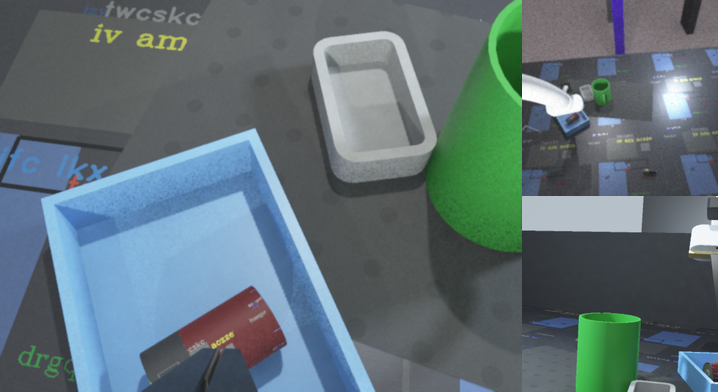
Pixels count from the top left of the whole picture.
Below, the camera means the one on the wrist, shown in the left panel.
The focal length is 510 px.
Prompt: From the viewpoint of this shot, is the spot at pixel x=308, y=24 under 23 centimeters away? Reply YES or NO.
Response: NO

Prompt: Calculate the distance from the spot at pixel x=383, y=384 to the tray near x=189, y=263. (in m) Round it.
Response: My estimate is 0.12 meters.

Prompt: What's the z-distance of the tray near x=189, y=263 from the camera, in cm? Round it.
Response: Close to 28 centimeters.

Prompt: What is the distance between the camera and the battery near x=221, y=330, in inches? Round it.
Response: Its depth is about 9 inches.

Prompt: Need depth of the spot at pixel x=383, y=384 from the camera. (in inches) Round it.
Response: Somewhere near 10 inches.

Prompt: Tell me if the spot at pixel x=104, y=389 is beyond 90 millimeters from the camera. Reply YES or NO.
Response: YES

